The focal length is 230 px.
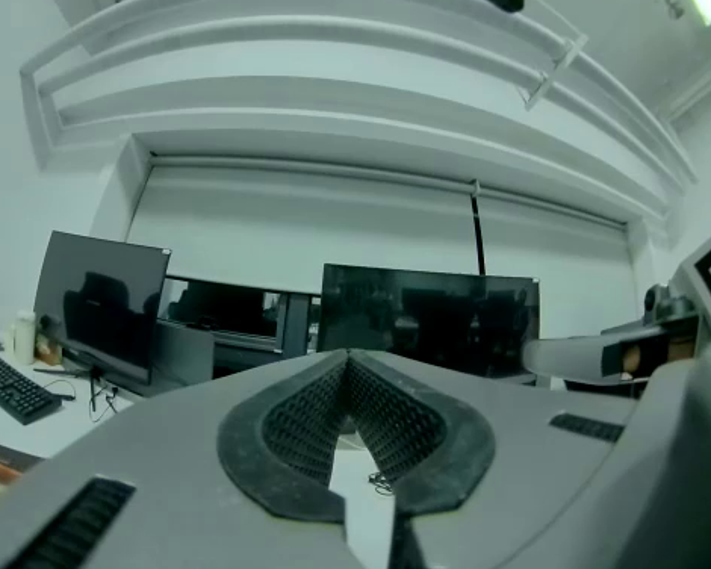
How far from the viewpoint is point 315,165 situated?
91.9cm

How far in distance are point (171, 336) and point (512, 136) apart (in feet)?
5.319

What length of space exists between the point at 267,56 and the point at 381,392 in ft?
3.887

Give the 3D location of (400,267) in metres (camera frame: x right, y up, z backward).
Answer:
(0.191, 0.072, -0.968)

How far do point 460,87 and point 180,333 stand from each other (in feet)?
4.701

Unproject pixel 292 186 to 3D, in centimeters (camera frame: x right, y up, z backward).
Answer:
(-28.1, 43.3, -93.2)

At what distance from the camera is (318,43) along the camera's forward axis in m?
0.590

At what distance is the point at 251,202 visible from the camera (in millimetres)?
897

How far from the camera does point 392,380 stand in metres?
0.083

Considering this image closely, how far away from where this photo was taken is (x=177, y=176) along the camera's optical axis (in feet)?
2.777

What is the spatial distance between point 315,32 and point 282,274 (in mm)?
919

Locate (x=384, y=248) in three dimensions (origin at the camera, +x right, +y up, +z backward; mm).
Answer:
(128, 151, -968)

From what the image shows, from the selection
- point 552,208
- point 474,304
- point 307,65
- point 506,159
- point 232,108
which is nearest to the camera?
point 474,304

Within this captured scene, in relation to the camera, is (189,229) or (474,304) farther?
(189,229)

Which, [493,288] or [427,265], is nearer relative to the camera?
[493,288]

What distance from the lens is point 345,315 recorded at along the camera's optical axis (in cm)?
48.8

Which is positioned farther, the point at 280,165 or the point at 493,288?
the point at 280,165

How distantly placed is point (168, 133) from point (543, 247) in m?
2.013

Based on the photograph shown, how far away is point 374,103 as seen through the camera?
783 mm

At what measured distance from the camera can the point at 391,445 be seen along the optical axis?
7.9cm

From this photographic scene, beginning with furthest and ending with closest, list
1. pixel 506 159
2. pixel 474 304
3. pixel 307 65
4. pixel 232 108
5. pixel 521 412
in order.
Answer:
pixel 506 159 → pixel 232 108 → pixel 307 65 → pixel 474 304 → pixel 521 412

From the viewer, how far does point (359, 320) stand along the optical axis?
1.612ft

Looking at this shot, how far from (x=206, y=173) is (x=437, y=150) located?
1077mm
